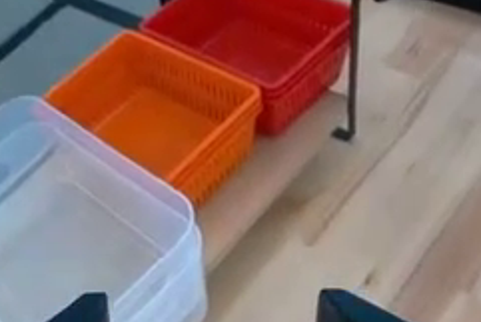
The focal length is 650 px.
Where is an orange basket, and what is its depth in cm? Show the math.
Location: (156, 101)
Edges: (94, 54), (245, 158)
Size in pixels = sqrt((245 - 94)^2 + (158 - 54)^2) = 183 px
True size ≈ 15.5 cm
Distance from the camera = focal length * true size / size in pixels = 650 * 15.5 / 183 = 55.1 cm
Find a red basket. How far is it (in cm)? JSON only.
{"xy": [246, 21], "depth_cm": 58.2}
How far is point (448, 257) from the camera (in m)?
0.499
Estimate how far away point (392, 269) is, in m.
0.504
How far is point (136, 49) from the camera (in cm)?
55.2
